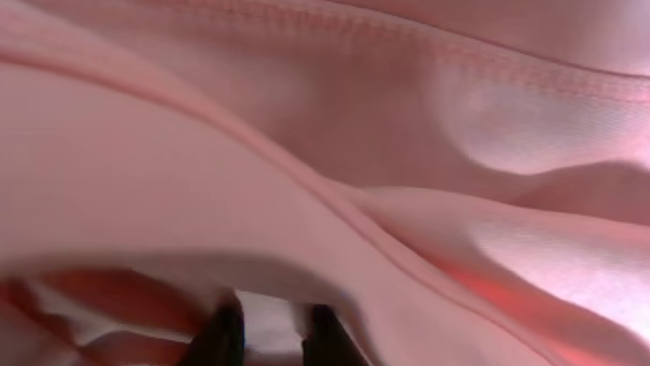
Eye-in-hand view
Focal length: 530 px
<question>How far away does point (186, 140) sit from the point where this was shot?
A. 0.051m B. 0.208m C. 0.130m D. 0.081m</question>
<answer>D. 0.081m</answer>
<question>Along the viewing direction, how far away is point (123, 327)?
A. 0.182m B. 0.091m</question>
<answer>B. 0.091m</answer>
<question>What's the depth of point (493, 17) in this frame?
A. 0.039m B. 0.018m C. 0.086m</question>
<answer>C. 0.086m</answer>
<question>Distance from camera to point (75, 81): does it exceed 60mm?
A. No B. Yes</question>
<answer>B. Yes</answer>
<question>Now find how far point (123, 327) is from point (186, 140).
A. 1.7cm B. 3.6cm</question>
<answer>B. 3.6cm</answer>
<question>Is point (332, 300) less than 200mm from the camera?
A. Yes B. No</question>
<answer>A. Yes</answer>
